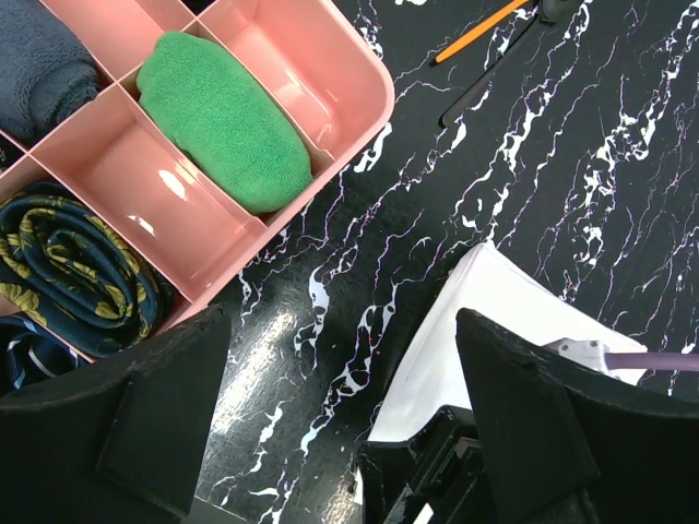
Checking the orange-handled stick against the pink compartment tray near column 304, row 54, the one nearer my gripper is the pink compartment tray.
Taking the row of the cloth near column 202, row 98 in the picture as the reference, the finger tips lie below it.
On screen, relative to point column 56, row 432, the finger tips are higher.
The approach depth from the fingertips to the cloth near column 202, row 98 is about 13.9 centimetres.
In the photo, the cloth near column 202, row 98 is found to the left of the gripper.
